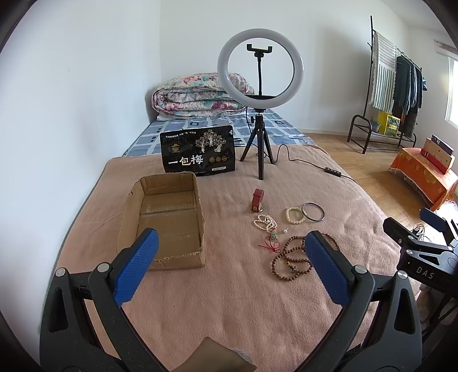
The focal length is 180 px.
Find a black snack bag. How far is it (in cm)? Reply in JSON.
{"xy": [197, 150], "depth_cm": 55.5}
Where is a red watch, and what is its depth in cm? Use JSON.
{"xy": [258, 199], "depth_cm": 42.0}
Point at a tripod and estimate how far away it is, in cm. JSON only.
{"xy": [260, 114], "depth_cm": 52.7}
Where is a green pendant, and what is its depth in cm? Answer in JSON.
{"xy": [273, 235], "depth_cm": 38.0}
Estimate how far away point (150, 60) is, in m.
1.053
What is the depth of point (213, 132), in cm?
54.5
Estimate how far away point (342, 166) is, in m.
1.313
